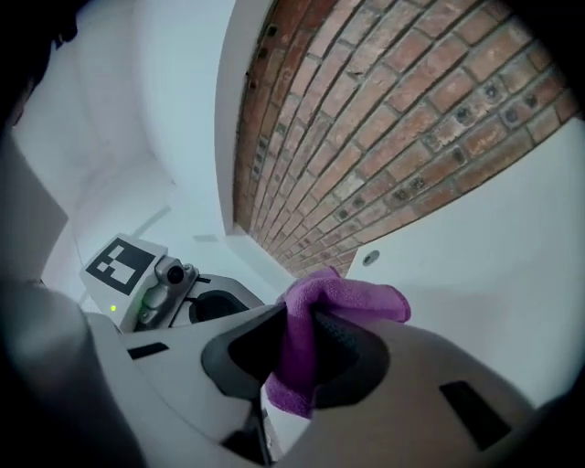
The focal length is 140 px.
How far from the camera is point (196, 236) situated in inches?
43.96

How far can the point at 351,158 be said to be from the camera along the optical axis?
1.117 feet

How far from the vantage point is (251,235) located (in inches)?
46.56

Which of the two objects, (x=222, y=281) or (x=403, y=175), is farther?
(x=403, y=175)

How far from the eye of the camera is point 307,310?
92mm

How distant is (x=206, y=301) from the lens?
0.395 feet

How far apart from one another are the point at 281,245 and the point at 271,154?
60.7cm

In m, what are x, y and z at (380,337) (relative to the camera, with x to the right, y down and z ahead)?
(0.039, 0.047, 0.049)

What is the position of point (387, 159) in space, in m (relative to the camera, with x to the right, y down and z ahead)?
(0.230, -0.194, 0.284)

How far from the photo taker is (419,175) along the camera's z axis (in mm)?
257

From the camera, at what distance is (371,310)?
0.308 feet

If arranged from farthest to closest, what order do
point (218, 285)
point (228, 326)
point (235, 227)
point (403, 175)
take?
point (235, 227)
point (403, 175)
point (218, 285)
point (228, 326)

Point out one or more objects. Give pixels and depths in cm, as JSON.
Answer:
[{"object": "cloth", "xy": [306, 352], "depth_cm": 9.0}]

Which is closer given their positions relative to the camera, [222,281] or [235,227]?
[222,281]

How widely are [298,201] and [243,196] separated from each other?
441mm

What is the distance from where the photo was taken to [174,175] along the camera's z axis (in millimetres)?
1073

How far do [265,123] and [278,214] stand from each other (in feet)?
1.429

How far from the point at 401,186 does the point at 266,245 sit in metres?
1.005
